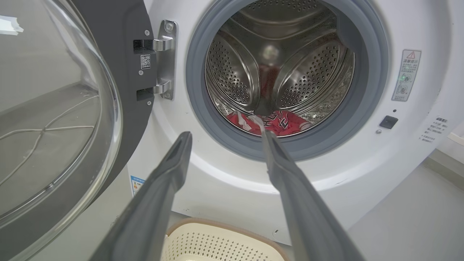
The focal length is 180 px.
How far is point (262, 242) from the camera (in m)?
0.42
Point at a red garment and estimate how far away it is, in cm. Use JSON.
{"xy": [282, 122], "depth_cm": 54.9}
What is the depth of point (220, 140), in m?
0.40
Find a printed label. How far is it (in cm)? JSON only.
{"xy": [411, 55], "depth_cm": 25.1}
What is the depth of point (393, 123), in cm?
30.8
